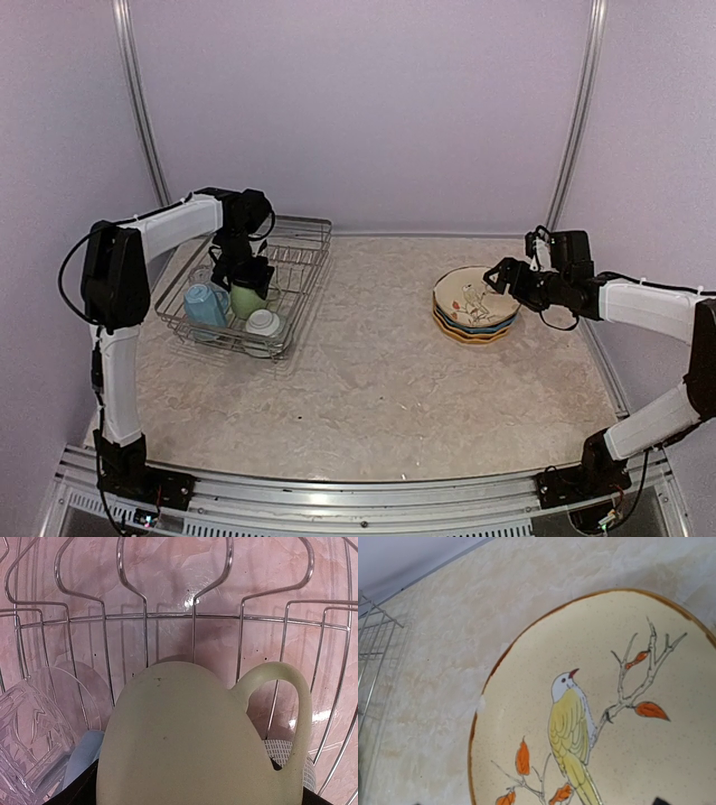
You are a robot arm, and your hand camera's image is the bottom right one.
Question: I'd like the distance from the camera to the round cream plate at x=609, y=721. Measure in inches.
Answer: Estimated at 6.7 inches.

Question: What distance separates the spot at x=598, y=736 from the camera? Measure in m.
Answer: The camera is 0.172 metres from the spot at x=598, y=736.

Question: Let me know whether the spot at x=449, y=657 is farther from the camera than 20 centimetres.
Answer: yep

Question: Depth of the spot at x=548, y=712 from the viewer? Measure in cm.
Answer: 20.7 centimetres or so.

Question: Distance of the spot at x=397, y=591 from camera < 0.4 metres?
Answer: nope

